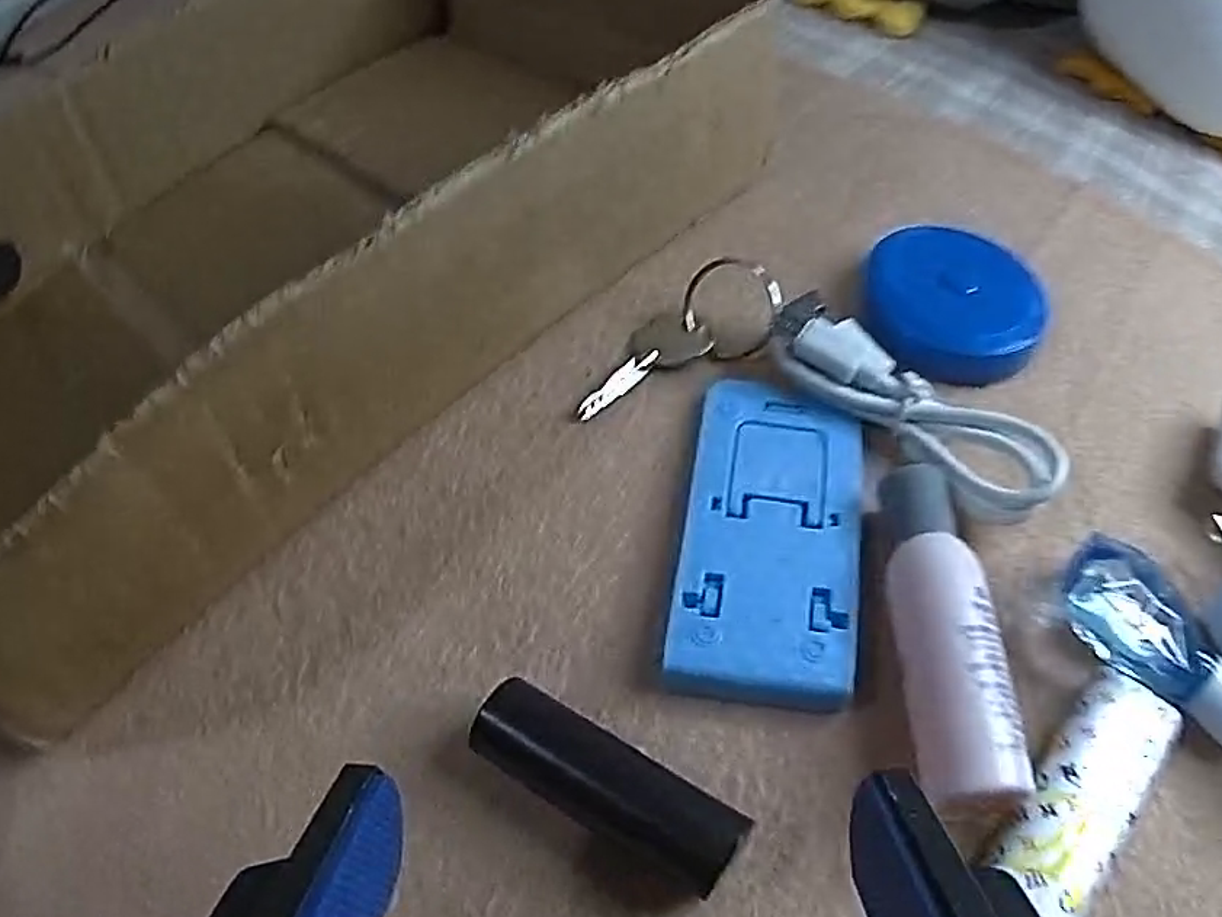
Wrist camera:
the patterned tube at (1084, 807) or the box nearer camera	the patterned tube
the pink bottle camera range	15.4 centimeters
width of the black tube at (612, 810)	1.7 centimeters
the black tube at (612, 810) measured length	5.2 centimeters
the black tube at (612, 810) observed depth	14.9 centimeters
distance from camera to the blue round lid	20.8 centimeters
